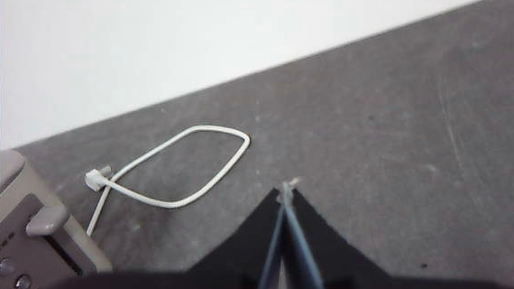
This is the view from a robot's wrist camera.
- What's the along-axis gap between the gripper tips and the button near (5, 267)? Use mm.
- 138 mm or so.
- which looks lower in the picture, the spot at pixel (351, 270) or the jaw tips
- The spot at pixel (351, 270) is lower in the picture.
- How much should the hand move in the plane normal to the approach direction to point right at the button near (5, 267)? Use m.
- It's 0.222 m left and 0.152 m down.
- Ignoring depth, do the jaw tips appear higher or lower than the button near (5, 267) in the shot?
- In the shot, the jaw tips appear higher than the button near (5, 267).
